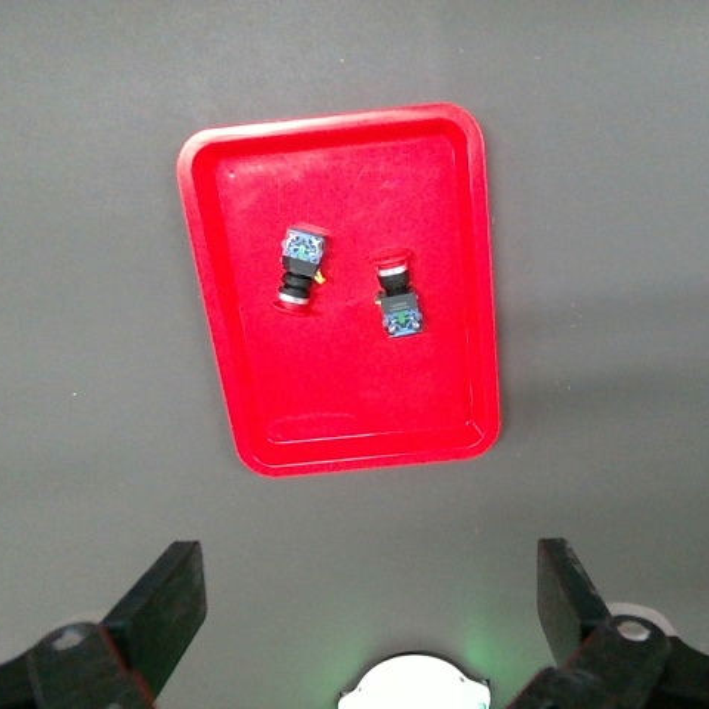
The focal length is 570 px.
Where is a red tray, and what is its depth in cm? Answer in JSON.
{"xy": [331, 395], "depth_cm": 58.5}
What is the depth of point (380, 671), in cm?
68.6
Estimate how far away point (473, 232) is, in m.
0.517
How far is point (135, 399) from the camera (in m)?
0.583
